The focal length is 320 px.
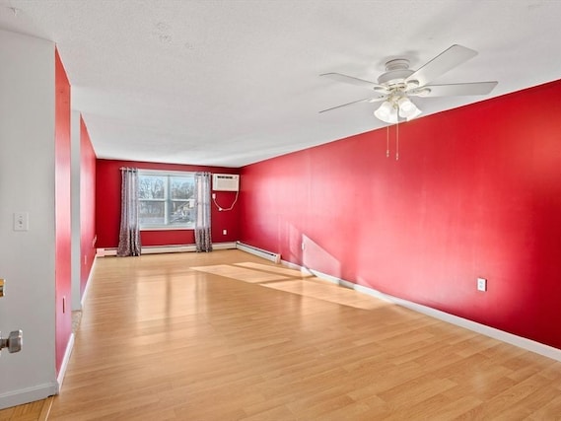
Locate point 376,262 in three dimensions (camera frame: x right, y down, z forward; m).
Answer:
(1.28, 0.70, 4.22)

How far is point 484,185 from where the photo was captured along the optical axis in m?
3.01

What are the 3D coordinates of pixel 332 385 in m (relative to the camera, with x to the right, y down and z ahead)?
(0.36, 1.19, 2.15)

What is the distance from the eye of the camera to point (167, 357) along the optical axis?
2528mm

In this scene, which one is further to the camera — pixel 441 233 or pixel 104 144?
pixel 104 144

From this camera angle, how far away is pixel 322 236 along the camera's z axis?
17.3ft

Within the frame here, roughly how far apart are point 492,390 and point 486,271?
1.22 m

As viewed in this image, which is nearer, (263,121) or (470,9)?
(470,9)

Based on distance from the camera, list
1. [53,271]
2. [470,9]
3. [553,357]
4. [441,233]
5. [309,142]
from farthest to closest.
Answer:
[309,142] > [441,233] > [553,357] > [53,271] > [470,9]

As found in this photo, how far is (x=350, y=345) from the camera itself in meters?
2.76

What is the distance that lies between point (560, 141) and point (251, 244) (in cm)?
616

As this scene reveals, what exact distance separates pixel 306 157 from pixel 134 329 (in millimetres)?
3809

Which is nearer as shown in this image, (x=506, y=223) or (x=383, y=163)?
(x=506, y=223)

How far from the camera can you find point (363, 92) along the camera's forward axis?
9.07ft

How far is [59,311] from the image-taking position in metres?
2.19

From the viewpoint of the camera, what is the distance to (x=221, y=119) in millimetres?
3691

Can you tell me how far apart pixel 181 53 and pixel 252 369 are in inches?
89.4

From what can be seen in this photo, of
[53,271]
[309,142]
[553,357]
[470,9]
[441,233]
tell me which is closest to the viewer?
[470,9]

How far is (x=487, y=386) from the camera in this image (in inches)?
84.4

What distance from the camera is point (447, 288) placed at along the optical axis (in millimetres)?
3342

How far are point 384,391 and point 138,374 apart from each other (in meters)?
1.71

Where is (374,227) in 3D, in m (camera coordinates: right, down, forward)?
(1.26, 0.22, 4.26)

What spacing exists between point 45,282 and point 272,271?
404cm
